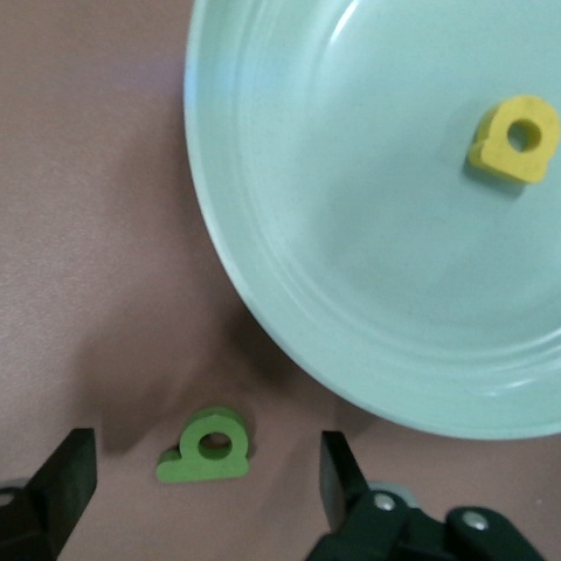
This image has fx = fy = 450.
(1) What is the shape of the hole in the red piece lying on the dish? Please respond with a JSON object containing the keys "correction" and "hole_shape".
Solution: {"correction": "The piece lying on the dish is yellow, not red.", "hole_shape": "round"}
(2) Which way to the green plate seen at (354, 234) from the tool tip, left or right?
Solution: right
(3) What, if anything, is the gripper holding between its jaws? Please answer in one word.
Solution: Nothing
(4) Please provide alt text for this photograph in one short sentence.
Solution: A robotic gripper is positioned near a small object on a brownish surface, beside a dish containing another small object.
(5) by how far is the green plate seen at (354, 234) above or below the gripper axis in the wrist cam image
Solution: up 0.077 metres
